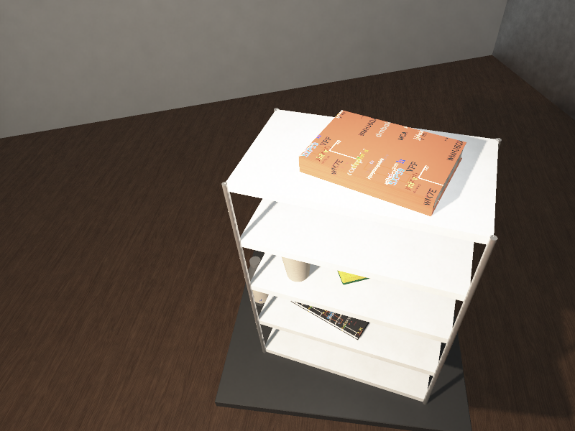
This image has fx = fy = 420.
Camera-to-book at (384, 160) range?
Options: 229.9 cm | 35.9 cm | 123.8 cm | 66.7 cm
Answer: 66.7 cm
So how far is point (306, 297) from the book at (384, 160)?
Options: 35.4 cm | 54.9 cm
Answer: 35.4 cm
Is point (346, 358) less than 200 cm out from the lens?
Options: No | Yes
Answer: Yes
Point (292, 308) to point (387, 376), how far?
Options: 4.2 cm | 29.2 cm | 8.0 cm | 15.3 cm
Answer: 29.2 cm
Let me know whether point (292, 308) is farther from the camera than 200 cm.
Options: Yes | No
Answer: No
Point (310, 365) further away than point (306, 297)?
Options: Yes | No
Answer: Yes
